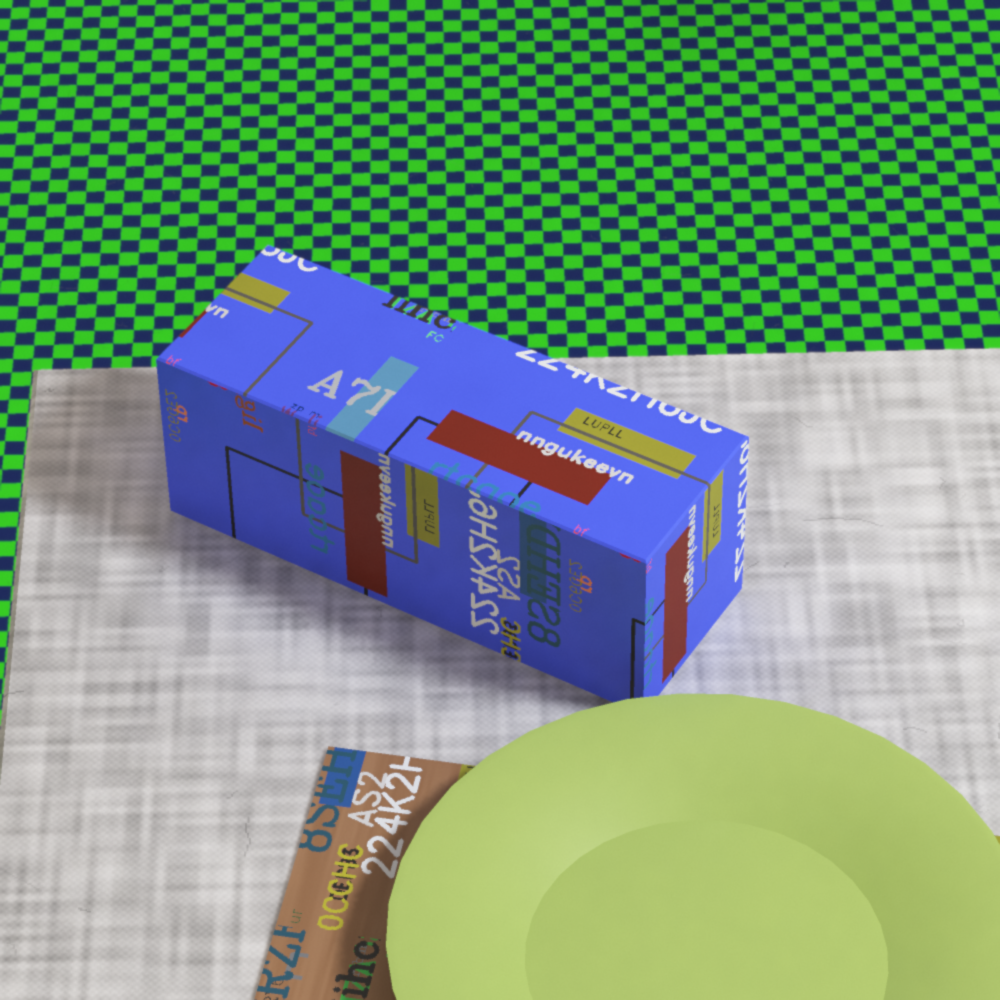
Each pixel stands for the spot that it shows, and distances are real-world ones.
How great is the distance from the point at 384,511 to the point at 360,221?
5.261ft

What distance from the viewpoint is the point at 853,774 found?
4.132 feet

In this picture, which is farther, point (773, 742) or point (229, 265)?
point (229, 265)

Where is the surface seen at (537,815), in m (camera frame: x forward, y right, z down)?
(1.252, 0.012, 0.100)

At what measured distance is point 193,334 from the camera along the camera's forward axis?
1.326 meters

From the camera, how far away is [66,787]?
128.0 centimetres

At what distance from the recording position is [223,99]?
2995 mm

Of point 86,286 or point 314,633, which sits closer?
point 314,633

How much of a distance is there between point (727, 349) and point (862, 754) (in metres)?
1.539

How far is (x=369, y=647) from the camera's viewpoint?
1322 millimetres

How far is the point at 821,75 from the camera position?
3.008 m

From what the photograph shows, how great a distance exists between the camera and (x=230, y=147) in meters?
2.955

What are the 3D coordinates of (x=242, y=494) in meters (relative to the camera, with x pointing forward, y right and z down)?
(1.340, -0.087, -0.002)

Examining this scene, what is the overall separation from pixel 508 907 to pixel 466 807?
37 millimetres

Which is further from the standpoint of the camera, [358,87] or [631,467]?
[358,87]

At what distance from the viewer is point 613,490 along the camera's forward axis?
4.170 ft

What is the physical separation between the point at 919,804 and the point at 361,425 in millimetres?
219
